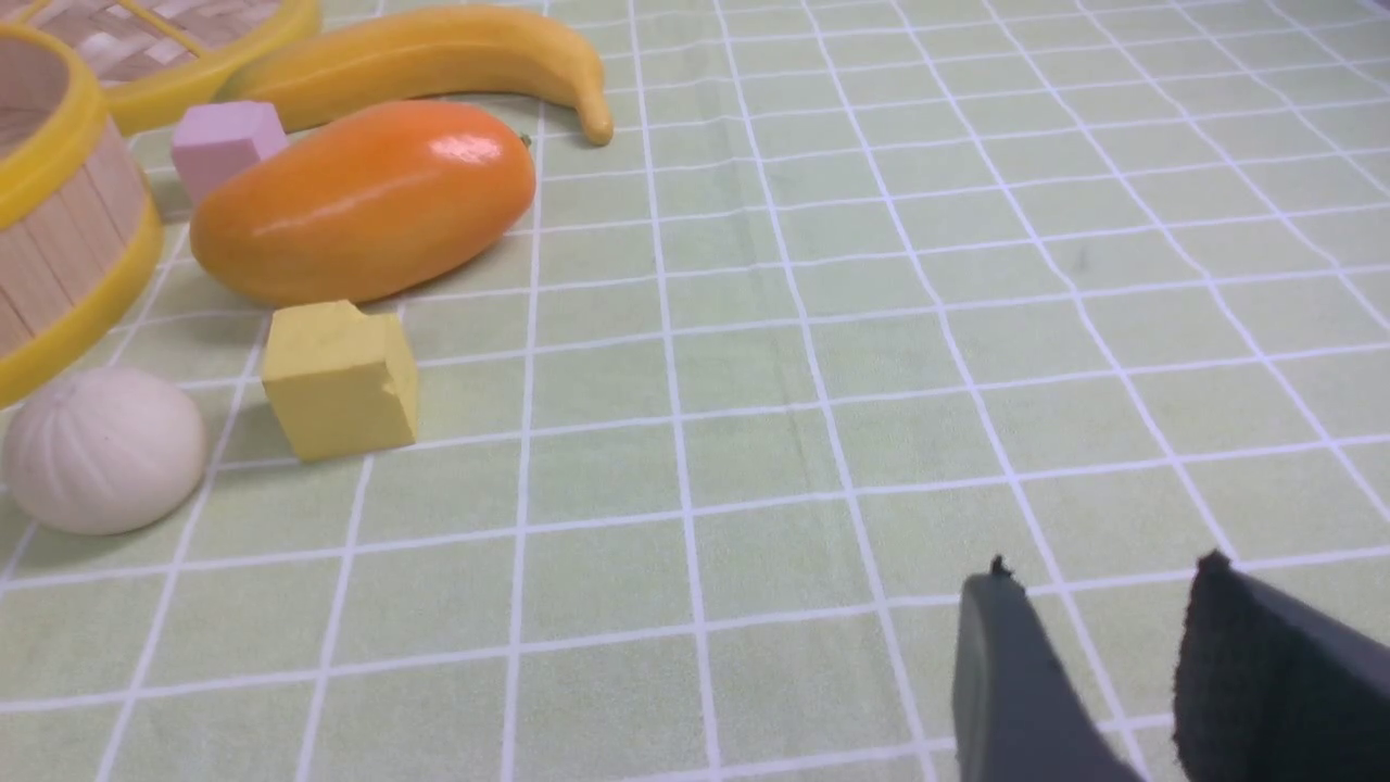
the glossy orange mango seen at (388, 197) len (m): 0.121
